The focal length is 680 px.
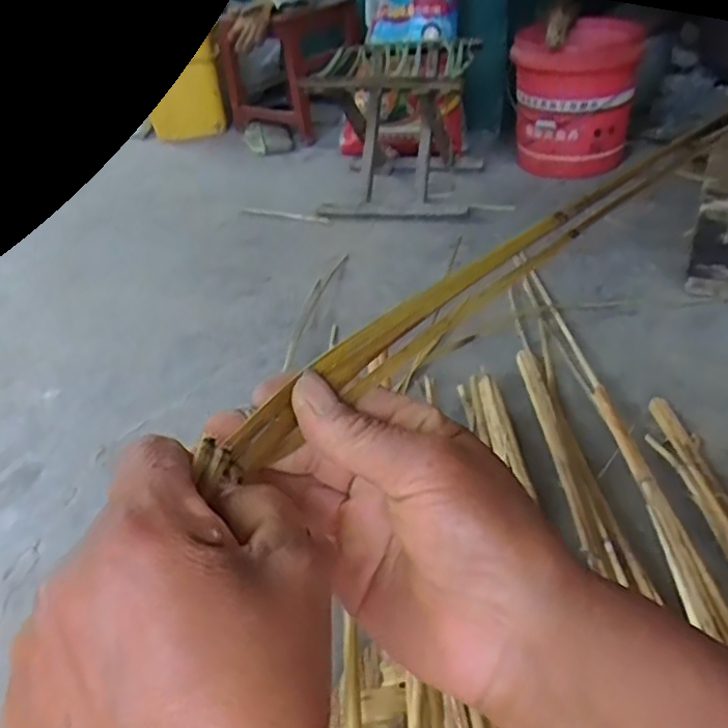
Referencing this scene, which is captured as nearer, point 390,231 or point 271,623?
point 271,623

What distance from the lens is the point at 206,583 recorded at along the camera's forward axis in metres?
0.17

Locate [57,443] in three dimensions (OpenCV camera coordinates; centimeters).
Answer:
(-41.2, 10.7, 91.9)

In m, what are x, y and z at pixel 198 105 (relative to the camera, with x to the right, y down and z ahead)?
(-0.500, -0.782, 2.065)

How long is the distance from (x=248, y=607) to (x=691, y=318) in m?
0.99

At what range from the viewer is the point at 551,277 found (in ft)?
3.88

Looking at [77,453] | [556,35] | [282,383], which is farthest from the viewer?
[556,35]

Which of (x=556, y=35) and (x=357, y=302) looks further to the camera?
(x=556, y=35)

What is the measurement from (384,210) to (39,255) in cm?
74.0

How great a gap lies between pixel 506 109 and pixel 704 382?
3.092ft

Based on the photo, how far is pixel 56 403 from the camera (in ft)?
3.29

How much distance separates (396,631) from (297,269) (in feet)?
3.57

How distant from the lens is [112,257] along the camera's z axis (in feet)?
4.80

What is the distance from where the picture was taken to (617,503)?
71.8 cm

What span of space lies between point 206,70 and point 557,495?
1.77 metres

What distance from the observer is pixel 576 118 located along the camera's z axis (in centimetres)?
139.6

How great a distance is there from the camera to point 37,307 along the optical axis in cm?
135.7

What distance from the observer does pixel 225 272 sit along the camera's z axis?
4.386 ft

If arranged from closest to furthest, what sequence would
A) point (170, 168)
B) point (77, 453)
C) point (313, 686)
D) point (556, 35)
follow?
1. point (313, 686)
2. point (77, 453)
3. point (556, 35)
4. point (170, 168)

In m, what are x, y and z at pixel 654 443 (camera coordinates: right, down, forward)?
(0.331, 0.090, 0.777)

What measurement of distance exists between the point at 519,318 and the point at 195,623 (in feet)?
3.18

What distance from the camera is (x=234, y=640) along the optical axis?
6.56 inches

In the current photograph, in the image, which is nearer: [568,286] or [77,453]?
[77,453]
